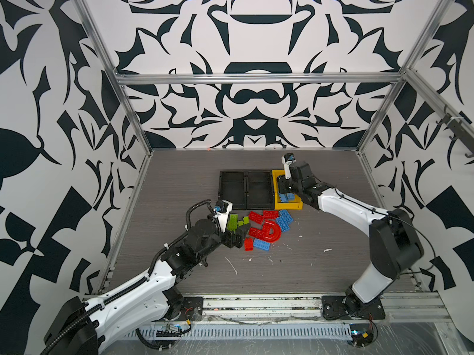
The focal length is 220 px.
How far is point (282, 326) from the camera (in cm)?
72.8
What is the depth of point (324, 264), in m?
0.855
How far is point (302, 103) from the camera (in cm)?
107.6
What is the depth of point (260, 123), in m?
1.165
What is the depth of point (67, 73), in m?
0.709
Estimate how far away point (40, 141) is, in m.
0.614
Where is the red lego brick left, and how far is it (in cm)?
(253, 216), 95.7 cm
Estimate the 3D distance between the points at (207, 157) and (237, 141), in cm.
18.4
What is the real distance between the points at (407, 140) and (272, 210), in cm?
63.6
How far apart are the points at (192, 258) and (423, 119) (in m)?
0.960
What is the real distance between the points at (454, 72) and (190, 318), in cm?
117.4
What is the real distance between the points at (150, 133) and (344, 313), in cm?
117.6
